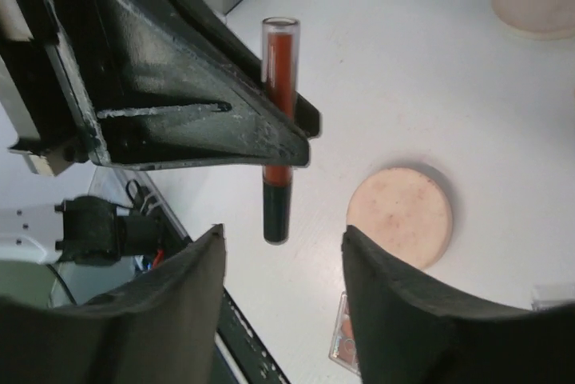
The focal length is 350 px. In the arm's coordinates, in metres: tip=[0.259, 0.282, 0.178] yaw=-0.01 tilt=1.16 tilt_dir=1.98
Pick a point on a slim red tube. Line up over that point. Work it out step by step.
Slim red tube: pixel (279, 28)
Going straight down, the gripper lands at: (425, 229)
Error right in the image ≈ 0.026 m, after correcting for the viewing angle (in raw pixels, the point is left of the landing spot)
Error up in the image ≈ 0.068 m
Image right, in the arm's axes = (cos(yaw), sin(yaw)) = (cos(-0.01), sin(-0.01)) = (1.000, -0.010)
Image up, in the arm's axes = (-sin(yaw), cos(yaw)) = (0.010, 1.000)
Move = error right × image right + error up × image up = 0.026 × (1.000, -0.010) + 0.068 × (0.010, 1.000) = (0.027, 0.068) m
Goal = tip + move = (0.259, 0.282) + (0.027, 0.068) = (0.286, 0.350) m
Length of the move = √(0.027² + 0.068²) = 0.073 m
Lined up before moving (within 0.02 m)? 0.073 ≥ 0.02, so no
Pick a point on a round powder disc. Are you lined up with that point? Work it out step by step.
Round powder disc: pixel (398, 212)
Going straight down, the gripper lands at: (425, 229)
Error right in the image ≈ -0.021 m
Error up in the image ≈ 0.014 m
Image right, in the arm's axes = (cos(yaw), sin(yaw)) = (cos(-0.01), sin(-0.01)) = (1.000, -0.010)
Image up, in the arm's axes = (-sin(yaw), cos(yaw)) = (0.010, 1.000)
Move = error right × image right + error up × image up = -0.021 × (1.000, -0.010) + 0.014 × (0.010, 1.000) = (-0.021, 0.014) m
Goal = tip + move = (0.259, 0.282) + (-0.021, 0.014) = (0.238, 0.296) m
Length of the move = √((-0.021)² + 0.014²) = 0.025 m
Lined up (within 0.02 m)? 0.025 ≥ 0.02, so no
